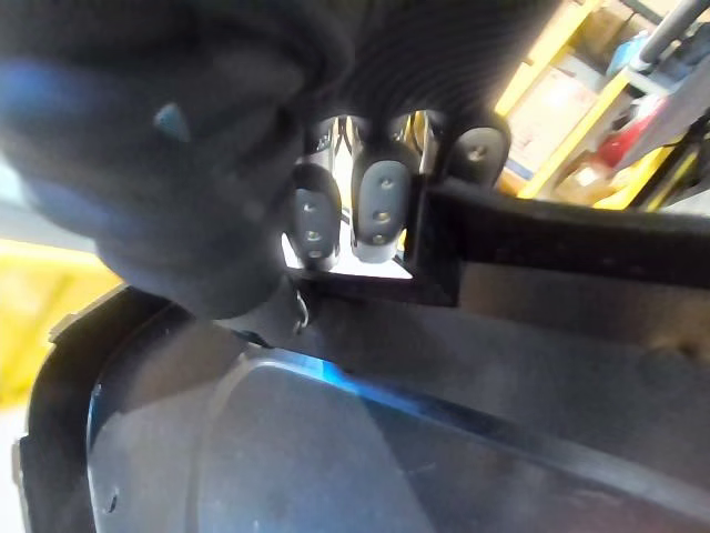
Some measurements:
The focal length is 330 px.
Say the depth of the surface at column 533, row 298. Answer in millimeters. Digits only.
116
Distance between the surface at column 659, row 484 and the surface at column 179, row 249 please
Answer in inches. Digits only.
5.6
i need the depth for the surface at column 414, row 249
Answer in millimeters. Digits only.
98
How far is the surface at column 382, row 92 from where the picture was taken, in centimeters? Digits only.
6.7
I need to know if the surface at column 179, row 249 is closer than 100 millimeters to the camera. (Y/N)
Y.
